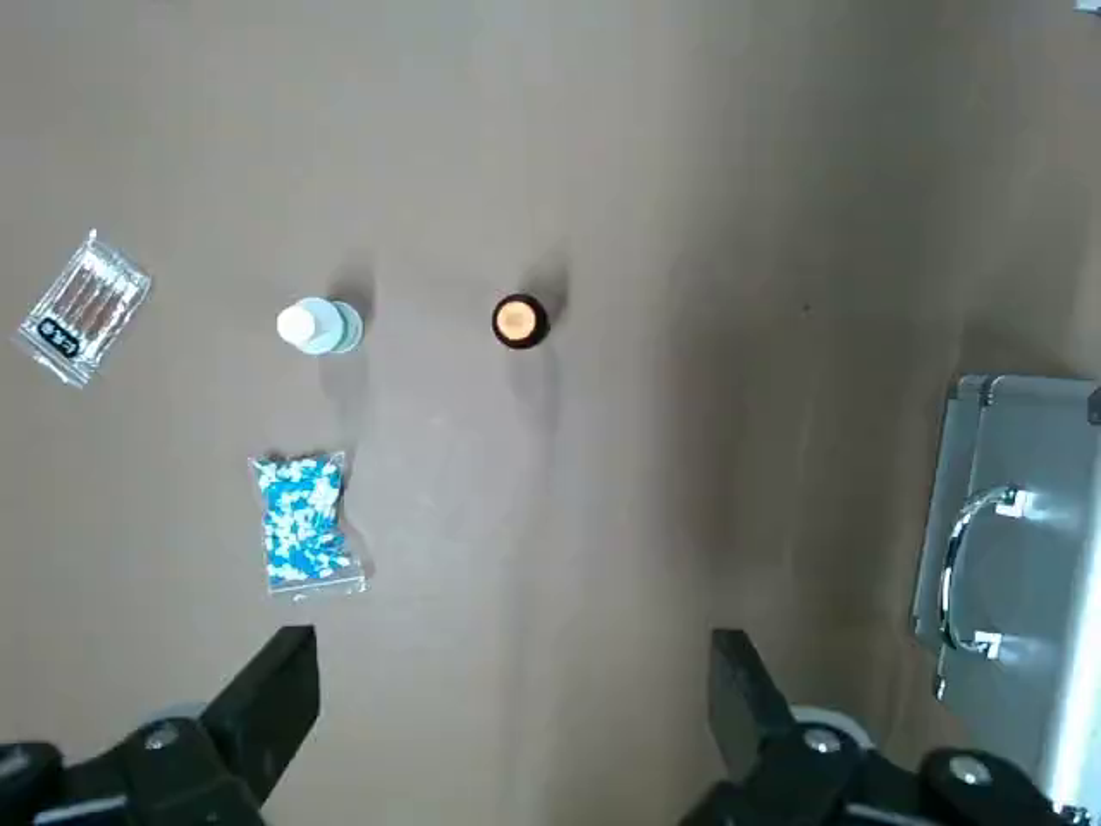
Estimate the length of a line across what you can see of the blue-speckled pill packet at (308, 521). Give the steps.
Actual span: about 13.1 cm
Endpoints: (300, 458), (318, 593)
Span in the image = sqrt((318 - 300)^2 + (593 - 458)^2) = 136 px
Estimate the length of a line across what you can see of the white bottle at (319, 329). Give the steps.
Actual span: about 4.4 cm
Endpoints: (319, 298), (319, 353)
Span in the image = 353 - 298 = 55 px
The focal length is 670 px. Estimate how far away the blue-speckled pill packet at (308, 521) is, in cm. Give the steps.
Distance from the camera = focal length * actual span / span in the image = 670 * 13.1 / 136 = 64.5 cm
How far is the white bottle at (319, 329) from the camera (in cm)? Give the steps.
Distance from the camera = focal length * actual span / span in the image = 670 * 4.4 / 55 = 53.6 cm
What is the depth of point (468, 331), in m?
0.606
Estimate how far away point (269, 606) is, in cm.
64.0
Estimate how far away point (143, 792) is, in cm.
8.2
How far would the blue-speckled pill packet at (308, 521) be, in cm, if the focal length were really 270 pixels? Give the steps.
Distance from the camera = focal length * actual span / span in the image = 270 * 13.1 / 136 = 26.0 cm
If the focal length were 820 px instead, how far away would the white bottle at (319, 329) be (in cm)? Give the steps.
Distance from the camera = focal length * actual span / span in the image = 820 * 4.4 / 55 = 65.6 cm
